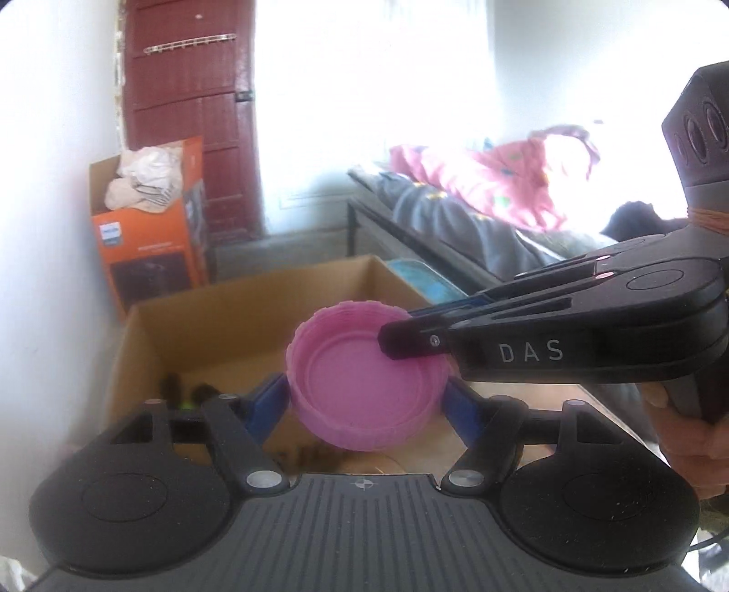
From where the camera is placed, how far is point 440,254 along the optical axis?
0.814 meters

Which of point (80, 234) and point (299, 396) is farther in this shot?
point (80, 234)

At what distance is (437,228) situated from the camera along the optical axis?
0.783 metres

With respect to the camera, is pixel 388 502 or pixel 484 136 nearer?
pixel 388 502

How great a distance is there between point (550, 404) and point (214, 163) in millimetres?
1965

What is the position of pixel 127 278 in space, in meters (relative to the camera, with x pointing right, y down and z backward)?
(-0.958, -0.092, -1.134)

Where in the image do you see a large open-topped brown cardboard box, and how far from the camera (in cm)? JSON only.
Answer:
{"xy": [151, 345], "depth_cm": 34.1}

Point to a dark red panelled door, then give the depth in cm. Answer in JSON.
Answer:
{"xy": [182, 114], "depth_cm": 149.4}

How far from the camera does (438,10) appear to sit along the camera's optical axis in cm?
163.9

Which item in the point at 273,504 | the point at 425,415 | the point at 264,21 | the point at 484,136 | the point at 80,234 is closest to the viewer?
the point at 273,504

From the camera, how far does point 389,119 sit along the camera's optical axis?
1.940 metres

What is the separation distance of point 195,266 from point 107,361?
53.3cm

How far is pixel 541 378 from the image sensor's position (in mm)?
82

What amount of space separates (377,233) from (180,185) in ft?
2.523

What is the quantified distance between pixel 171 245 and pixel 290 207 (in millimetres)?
996

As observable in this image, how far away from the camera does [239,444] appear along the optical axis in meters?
0.070

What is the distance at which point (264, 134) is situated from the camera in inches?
68.34

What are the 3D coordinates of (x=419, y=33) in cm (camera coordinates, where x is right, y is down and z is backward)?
(34.5, -172.6, -169.5)

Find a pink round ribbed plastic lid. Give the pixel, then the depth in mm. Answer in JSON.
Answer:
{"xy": [369, 387], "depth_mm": 143}

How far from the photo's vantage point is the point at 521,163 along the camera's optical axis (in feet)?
3.477
